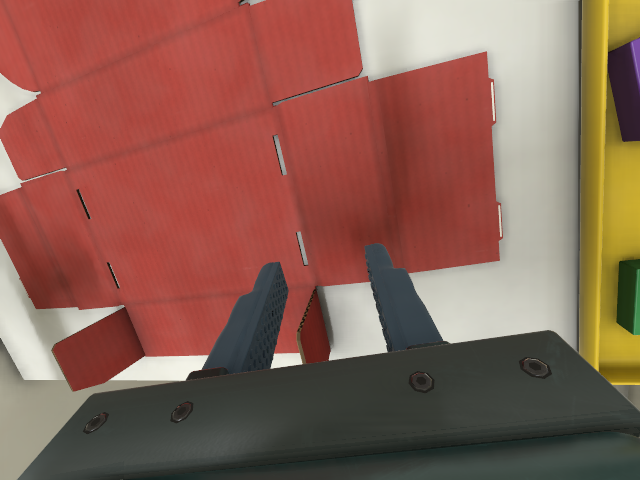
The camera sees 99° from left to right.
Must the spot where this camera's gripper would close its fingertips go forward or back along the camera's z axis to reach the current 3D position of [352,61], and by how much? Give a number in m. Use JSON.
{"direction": "forward", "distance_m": 0.047}

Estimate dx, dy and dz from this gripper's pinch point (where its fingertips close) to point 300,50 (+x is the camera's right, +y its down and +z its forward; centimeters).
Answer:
(-1.7, -15.7, 5.3)

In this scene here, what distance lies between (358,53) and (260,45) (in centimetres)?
7.6

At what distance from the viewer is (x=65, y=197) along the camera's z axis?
30.1 centimetres

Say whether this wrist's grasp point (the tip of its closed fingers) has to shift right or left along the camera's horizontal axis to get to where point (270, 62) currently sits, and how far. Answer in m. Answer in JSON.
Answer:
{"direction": "left", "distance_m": 0.041}

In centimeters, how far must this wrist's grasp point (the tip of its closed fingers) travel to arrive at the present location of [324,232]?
9.2

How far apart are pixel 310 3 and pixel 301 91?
0.184 feet

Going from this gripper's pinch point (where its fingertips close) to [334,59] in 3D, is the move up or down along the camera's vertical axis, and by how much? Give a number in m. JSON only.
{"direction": "up", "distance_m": 0.148}

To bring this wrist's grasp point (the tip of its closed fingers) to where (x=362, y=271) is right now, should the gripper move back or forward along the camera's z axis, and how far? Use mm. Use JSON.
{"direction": "forward", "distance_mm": 91}

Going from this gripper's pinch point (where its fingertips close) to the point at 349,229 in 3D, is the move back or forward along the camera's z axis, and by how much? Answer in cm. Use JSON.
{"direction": "forward", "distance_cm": 8.3}

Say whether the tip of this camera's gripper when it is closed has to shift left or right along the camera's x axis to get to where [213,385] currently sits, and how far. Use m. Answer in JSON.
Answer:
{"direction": "left", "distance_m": 0.027}

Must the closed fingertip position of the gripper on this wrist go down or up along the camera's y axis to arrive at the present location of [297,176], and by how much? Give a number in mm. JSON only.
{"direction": "up", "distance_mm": 70}

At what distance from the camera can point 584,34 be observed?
163 millimetres

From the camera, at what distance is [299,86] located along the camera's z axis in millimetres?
212

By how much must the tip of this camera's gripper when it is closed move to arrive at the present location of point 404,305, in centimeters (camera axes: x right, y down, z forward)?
(2.6, 0.6, -5.8)

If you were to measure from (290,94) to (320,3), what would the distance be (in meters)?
0.062

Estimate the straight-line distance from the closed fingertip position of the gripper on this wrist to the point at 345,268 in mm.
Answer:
97

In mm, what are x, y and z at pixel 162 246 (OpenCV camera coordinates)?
(-165, 7, 288)

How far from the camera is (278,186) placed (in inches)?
9.42

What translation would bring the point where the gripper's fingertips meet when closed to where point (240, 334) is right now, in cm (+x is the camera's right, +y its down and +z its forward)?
(-3.1, 1.8, -5.4)
